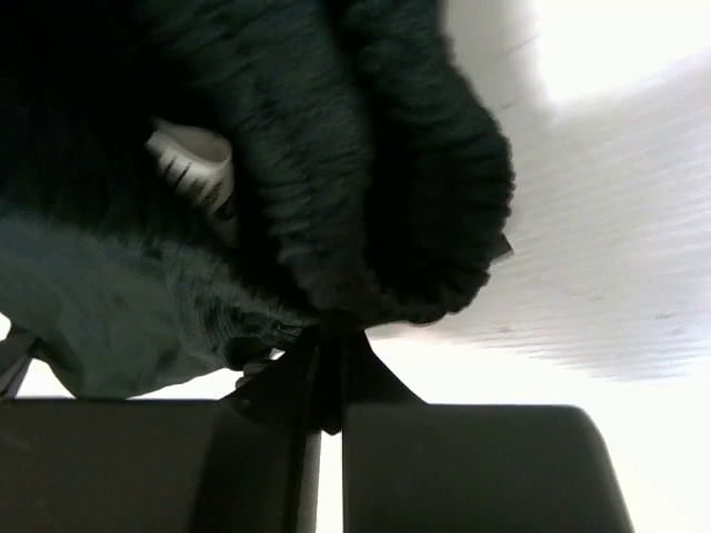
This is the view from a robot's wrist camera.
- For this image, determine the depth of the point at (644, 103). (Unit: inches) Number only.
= 3.0
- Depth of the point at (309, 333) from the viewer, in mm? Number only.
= 120
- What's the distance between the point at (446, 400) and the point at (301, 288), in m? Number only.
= 0.097
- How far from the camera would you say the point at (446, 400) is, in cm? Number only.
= 17.3
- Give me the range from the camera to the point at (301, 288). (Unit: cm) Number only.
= 10.4
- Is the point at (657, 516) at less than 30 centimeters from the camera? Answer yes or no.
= yes
